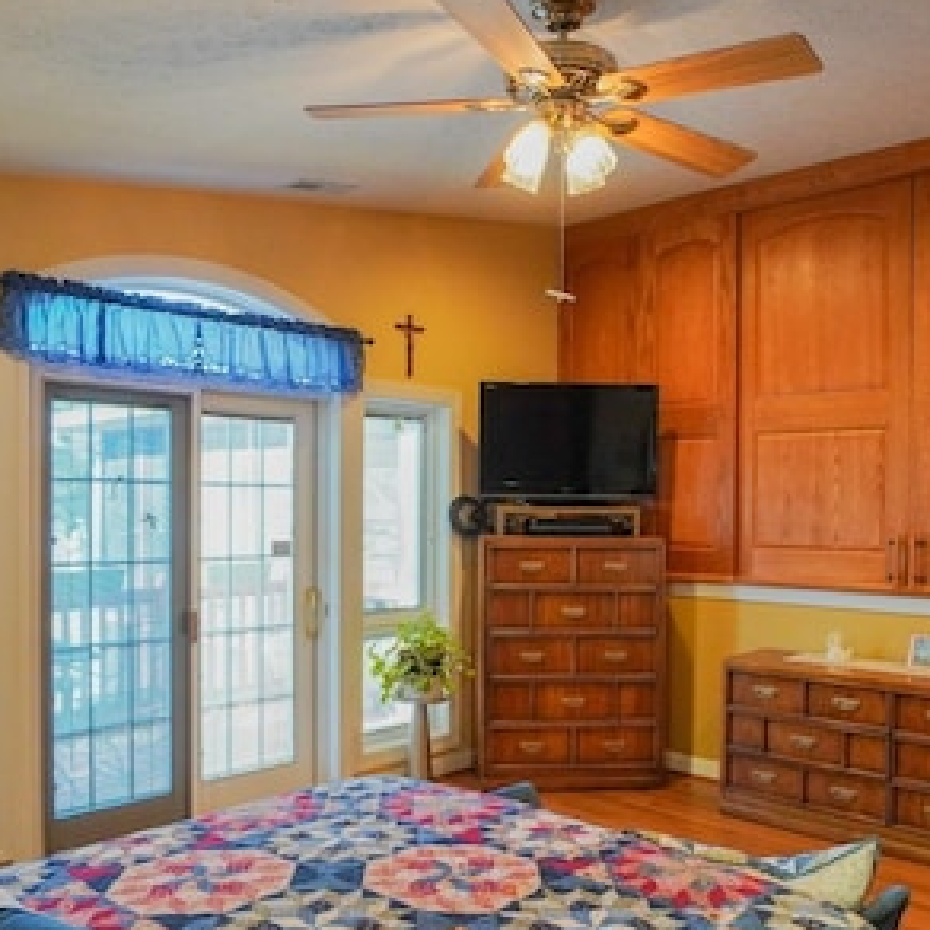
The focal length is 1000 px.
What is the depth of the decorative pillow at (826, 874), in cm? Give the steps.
Edge pixels: (758, 863), (878, 841)
Real size ~ 26.1 cm
Size in pixels = sqrt((878 - 758)**2 + (863 - 841)**2) = 122 px
Depth = focal length * real size / size in pixels = 1000 * 26.1 / 122 = 213.9 cm
